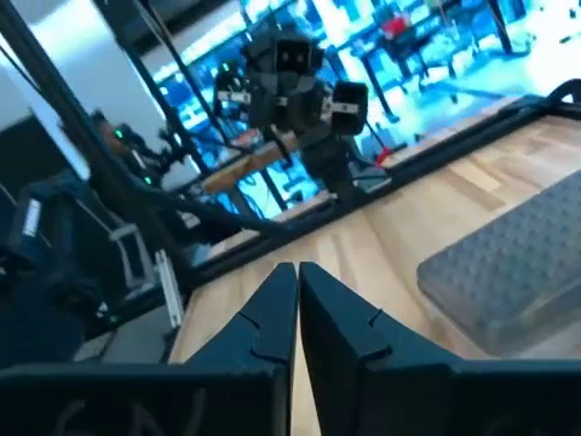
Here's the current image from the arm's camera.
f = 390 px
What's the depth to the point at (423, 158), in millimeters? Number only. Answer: 761
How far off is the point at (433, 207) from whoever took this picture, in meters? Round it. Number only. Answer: 0.62
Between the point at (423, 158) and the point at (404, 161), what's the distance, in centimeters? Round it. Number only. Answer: 3
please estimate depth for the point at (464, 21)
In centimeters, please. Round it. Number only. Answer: 406
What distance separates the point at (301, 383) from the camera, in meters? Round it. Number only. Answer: 0.43
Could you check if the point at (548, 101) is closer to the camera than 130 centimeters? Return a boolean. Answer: true
